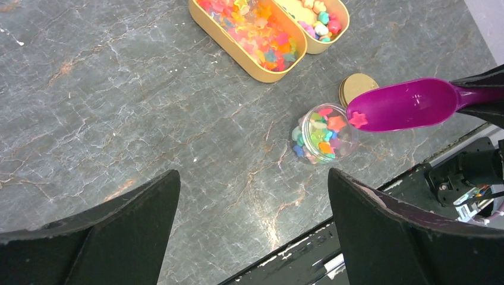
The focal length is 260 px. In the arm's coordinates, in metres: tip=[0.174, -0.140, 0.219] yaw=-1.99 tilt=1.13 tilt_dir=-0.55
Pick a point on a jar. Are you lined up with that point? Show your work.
Jar: pixel (324, 136)
Going straight down, the gripper lands at: (209, 191)
Error right in the image ≈ 0.155 m
Error up in the image ≈ 0.077 m
Image right, in the arm's axes = (cos(yaw), sin(yaw)) = (cos(-1.99), sin(-1.99)) = (-0.407, -0.913)
Image up, in the arm's axes = (-sin(yaw), cos(yaw)) = (0.913, -0.407)
Move = error right × image right + error up × image up = 0.155 × (-0.407, -0.913) + 0.077 × (0.913, -0.407) = (0.007, -0.173) m
New position = tip + move = (0.174, -0.140) + (0.007, -0.173) = (0.181, -0.313) m
Distance to move = √(0.007² + (-0.173)²) = 0.173 m
Lined up (within 0.02 m)? 0.173 ≥ 0.02, so no
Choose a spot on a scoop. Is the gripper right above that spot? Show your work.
Scoop: pixel (417, 103)
Going straight down, the gripper lands at: (209, 191)
Error right in the image ≈ 0.229 m
Error up in the image ≈ 0.100 m
Image right, in the arm's axes = (cos(yaw), sin(yaw)) = (cos(-1.99), sin(-1.99)) = (-0.407, -0.913)
Image up, in the arm's axes = (-sin(yaw), cos(yaw)) = (0.913, -0.407)
Move = error right × image right + error up × image up = 0.229 × (-0.407, -0.913) + 0.100 × (0.913, -0.407) = (-0.002, -0.250) m
New position = tip + move = (0.174, -0.140) + (-0.002, -0.250) = (0.172, -0.390) m
Distance to move = √((-0.002)² + (-0.250)²) = 0.250 m
Lined up (within 0.02 m)? 0.250 ≥ 0.02, so no
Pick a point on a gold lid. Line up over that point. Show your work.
Gold lid: pixel (358, 83)
Going straight down, the gripper lands at: (209, 191)
Error right in the image ≈ 0.248 m
Error up in the image ≈ 0.187 m
Image right, in the arm's axes = (cos(yaw), sin(yaw)) = (cos(-1.99), sin(-1.99)) = (-0.407, -0.913)
Image up, in the arm's axes = (-sin(yaw), cos(yaw)) = (0.913, -0.407)
Move = error right × image right + error up × image up = 0.248 × (-0.407, -0.913) + 0.187 × (0.913, -0.407) = (0.070, -0.303) m
New position = tip + move = (0.174, -0.140) + (0.070, -0.303) = (0.244, -0.443) m
Distance to move = √(0.070² + (-0.303)²) = 0.311 m
Lined up already (within 0.02 m)? 0.311 ≥ 0.02, so no
